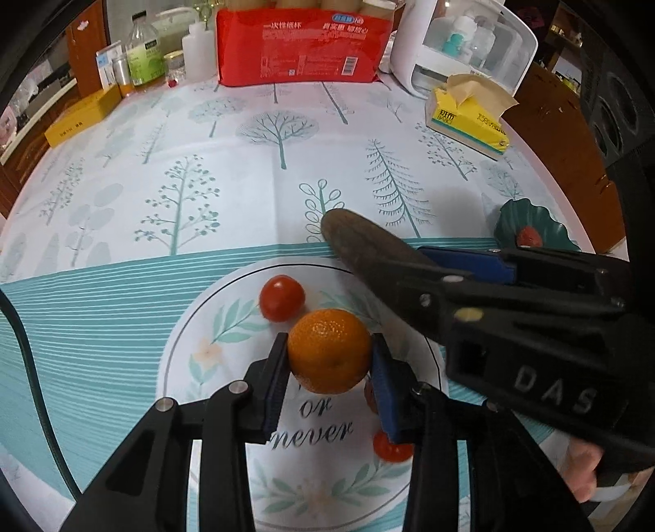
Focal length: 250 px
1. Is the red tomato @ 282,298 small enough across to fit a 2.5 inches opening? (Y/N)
Y
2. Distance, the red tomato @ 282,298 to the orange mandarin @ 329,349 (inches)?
approximately 2.4 inches
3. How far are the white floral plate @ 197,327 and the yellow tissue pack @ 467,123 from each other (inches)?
approximately 16.5 inches
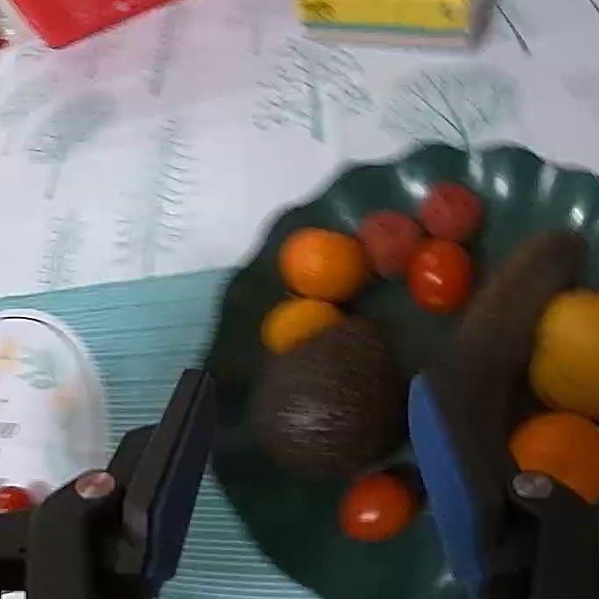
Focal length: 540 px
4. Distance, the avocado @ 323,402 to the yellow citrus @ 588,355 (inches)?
approximately 4.2 inches
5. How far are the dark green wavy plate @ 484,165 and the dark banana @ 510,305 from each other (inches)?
approximately 3.6 inches
